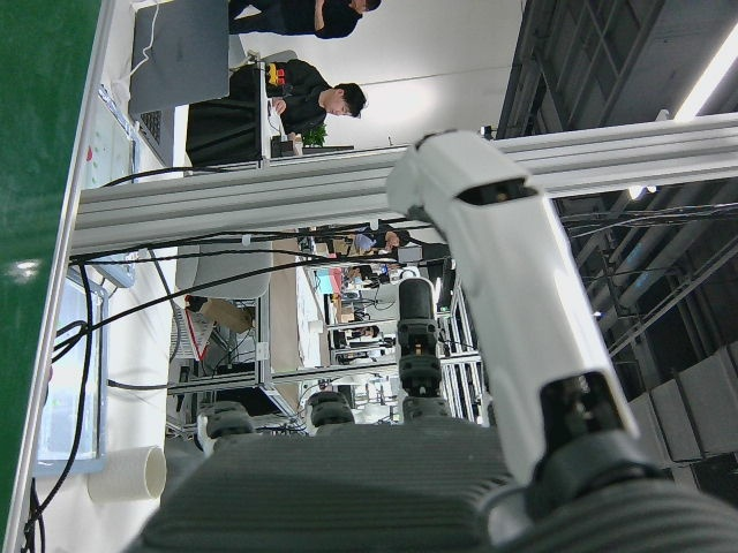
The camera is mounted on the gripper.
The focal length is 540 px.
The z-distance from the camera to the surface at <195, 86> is 114.9 centimetres.
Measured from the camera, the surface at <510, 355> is 8.9 centimetres away.
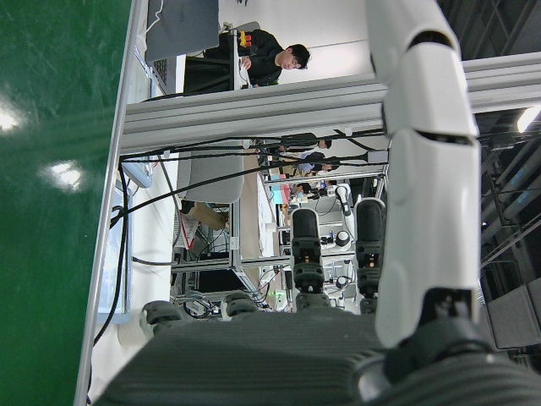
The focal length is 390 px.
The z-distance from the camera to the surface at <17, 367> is 19.7 centimetres.
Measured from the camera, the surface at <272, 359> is 8.4 centimetres away.
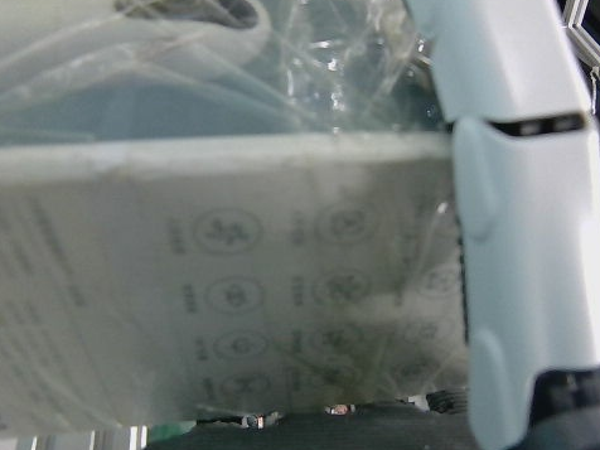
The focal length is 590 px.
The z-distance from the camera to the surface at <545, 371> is 7.6 centimetres.
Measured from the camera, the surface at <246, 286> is 11.5 centimetres away.
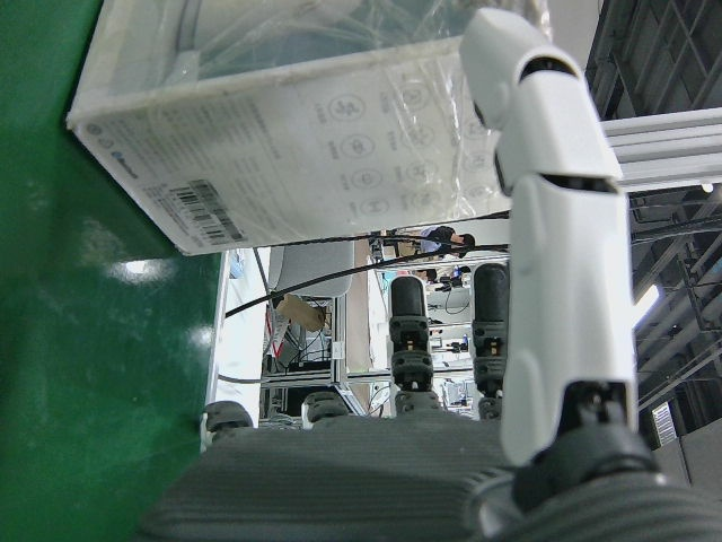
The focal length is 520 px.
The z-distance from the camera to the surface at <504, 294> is 21.0 centimetres.
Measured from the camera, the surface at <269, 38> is 15.3 centimetres away.
